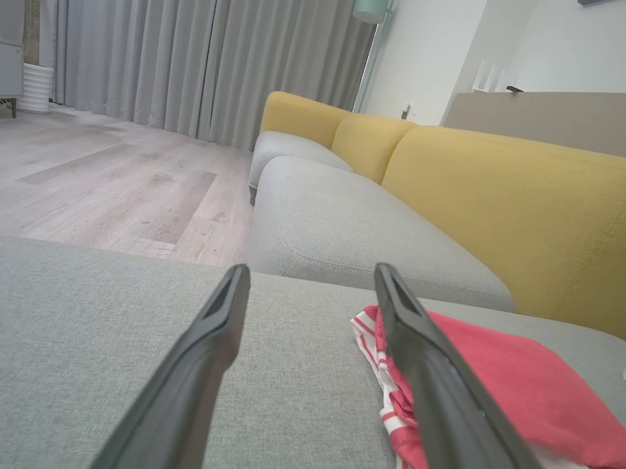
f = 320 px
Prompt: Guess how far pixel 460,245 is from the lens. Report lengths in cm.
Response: Pixel 460,245 sits about 96.4 centimeters away.

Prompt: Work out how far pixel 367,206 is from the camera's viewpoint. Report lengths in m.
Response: Pixel 367,206 sits about 0.896 meters away.

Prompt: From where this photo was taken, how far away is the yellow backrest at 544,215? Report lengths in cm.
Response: Its depth is about 72.9 centimeters.

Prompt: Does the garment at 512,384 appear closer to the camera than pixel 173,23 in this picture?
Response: Yes.

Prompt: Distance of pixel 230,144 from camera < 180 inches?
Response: Yes.

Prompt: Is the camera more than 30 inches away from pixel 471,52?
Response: Yes.

